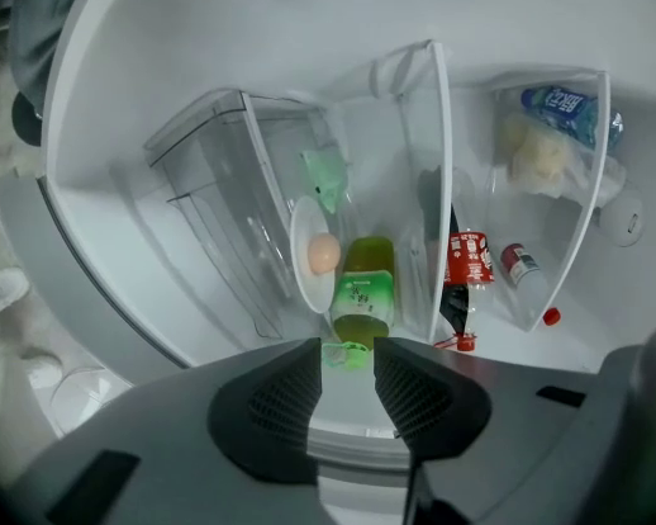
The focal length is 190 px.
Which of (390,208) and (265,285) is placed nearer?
(265,285)

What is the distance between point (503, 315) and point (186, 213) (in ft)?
1.857

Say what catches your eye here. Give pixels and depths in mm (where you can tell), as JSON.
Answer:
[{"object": "egg", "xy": [322, 255], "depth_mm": 234}, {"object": "open fridge", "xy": [265, 23]}, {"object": "green bottle", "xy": [362, 291], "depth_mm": 320}, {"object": "plate", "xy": [305, 282]}]

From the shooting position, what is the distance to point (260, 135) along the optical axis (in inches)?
6.36

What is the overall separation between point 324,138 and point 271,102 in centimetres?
21.0

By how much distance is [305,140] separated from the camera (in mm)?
360

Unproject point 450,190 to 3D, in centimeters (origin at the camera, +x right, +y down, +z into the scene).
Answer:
(11.2, -6.6, 14.8)

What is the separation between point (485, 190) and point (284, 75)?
49.3 centimetres

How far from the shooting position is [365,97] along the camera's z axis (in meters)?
0.301

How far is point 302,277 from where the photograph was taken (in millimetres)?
209

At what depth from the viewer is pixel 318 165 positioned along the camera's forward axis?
272 millimetres

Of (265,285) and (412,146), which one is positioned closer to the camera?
(265,285)

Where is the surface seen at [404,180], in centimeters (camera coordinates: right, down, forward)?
(18.1, -19.5, 40.8)

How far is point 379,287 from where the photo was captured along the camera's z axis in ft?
1.048

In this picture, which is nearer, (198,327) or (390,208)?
(198,327)

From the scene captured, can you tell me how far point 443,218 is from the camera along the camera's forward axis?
0.166m

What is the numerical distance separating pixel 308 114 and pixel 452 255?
0.372 metres

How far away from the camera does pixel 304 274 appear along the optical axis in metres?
0.220
